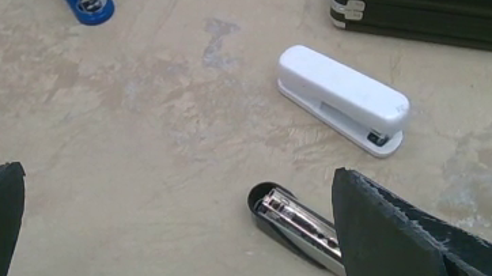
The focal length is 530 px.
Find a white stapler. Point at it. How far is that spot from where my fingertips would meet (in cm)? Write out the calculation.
Where the fingertips would meet: at (177, 177), depth ~ 14.8 cm
White stapler: at (359, 106), depth ~ 36.5 cm
Ahead = object depth - fingertip depth = 36.5 - 14.8 = 21.7 cm
Right of the fingertips ~ 11.3 cm
Down from the fingertips ~ -1.3 cm
Total distance = sqrt(ahead**2 + right**2 + down**2) = sqrt(21.7**2 + 11.3**2 + (-1.3)**2) = 24.5 cm
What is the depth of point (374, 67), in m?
0.438
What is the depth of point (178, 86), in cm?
44.4
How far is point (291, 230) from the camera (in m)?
0.346
